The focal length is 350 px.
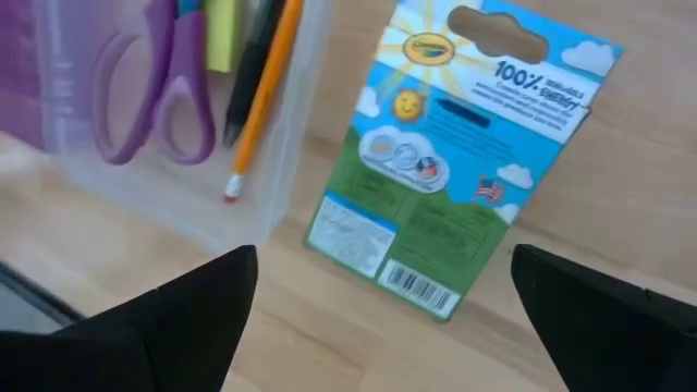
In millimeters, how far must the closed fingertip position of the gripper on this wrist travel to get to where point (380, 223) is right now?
34

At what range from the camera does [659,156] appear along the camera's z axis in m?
0.126

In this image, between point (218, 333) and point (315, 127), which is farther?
point (315, 127)

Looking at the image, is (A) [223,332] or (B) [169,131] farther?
(B) [169,131]

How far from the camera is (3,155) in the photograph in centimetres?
27.9

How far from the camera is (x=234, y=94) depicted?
171mm

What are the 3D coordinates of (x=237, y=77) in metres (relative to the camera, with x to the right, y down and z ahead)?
(-0.053, -0.058, 0.168)

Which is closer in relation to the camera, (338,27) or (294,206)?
(338,27)

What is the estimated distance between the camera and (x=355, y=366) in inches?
8.21

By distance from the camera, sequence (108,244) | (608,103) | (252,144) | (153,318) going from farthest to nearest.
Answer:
1. (108,244)
2. (252,144)
3. (608,103)
4. (153,318)

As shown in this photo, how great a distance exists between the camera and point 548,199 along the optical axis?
144 mm

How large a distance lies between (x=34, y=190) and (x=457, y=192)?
0.327 metres

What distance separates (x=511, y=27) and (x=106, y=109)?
0.207m

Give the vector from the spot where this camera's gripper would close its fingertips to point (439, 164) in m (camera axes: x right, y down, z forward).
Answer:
(0.022, -0.031, 0.018)

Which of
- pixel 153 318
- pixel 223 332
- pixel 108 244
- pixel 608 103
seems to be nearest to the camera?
pixel 153 318

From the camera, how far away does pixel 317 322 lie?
0.209 meters

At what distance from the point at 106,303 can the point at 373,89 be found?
0.291m

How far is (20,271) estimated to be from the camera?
325 millimetres

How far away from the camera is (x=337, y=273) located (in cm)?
19.3

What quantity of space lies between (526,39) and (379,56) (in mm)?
47

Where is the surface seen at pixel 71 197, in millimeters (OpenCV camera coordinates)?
(-210, -1, 263)

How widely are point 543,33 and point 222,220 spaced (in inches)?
7.03

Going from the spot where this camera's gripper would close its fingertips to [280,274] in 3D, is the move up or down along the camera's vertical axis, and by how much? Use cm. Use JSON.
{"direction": "down", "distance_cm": 2.7}

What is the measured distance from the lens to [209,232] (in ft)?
0.717

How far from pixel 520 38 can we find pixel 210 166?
162 mm

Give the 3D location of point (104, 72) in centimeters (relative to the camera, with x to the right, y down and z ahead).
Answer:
(-13.2, -6.8, 18.7)

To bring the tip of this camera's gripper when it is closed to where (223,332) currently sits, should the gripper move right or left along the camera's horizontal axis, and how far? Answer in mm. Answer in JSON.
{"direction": "left", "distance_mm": 41}
